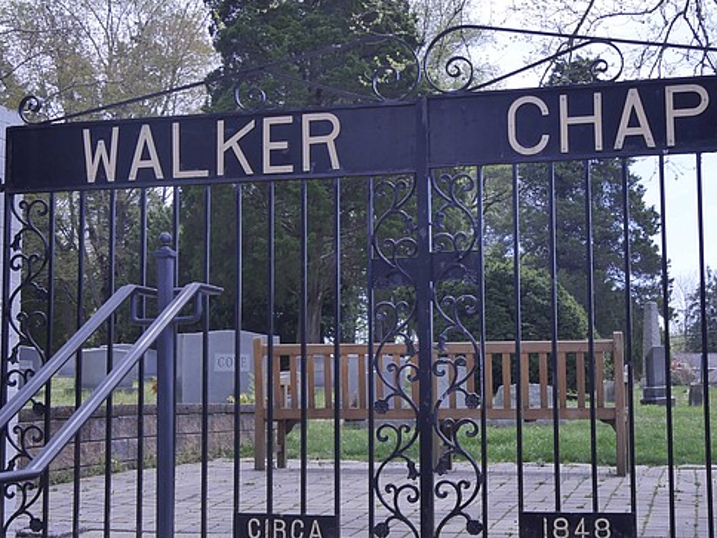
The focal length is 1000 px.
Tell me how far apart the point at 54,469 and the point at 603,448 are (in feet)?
16.9

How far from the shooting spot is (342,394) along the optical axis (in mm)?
9162

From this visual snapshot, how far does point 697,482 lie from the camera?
7166 mm

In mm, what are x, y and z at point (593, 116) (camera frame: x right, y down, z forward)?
(1016, -660, 4273)

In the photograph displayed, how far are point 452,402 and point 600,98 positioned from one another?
3884 mm

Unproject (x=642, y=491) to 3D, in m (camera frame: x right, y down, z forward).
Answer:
(1.92, 1.50, 6.65)

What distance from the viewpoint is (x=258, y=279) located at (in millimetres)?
24157

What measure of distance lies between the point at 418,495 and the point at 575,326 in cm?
1112

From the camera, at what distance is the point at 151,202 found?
27.6m

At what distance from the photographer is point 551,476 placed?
7.22m

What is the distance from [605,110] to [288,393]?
5.35 m

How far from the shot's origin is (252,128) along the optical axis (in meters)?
4.68

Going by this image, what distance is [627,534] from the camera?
4.08m

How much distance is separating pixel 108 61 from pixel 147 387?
13.4 m

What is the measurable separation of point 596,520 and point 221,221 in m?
20.2

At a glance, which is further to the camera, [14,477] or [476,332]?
[476,332]

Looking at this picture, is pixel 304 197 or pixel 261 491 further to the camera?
pixel 261 491

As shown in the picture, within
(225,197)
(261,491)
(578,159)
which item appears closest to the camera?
(578,159)

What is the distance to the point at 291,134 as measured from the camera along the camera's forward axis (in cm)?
463

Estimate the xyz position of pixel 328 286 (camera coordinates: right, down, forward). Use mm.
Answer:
(-767, 453, 25447)

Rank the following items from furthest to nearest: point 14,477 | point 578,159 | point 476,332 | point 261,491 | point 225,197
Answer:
point 225,197
point 476,332
point 261,491
point 578,159
point 14,477

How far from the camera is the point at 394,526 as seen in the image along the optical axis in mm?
5579

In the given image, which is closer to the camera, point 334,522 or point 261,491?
point 334,522
